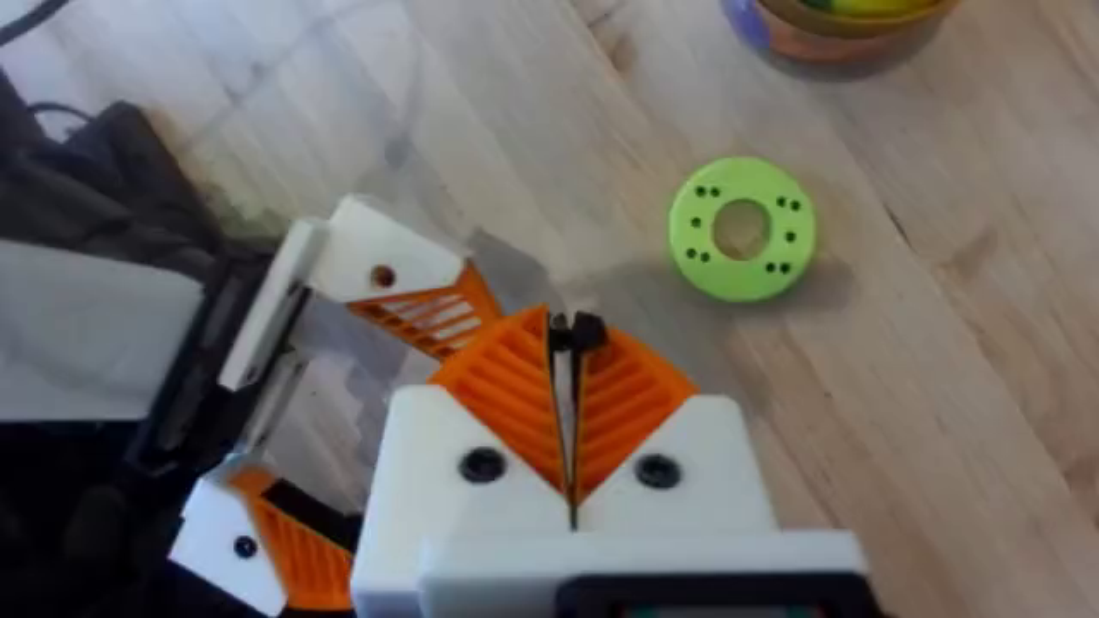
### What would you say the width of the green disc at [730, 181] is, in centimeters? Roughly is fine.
Around 9 cm across.

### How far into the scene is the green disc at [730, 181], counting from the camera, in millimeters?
That's 383 mm.

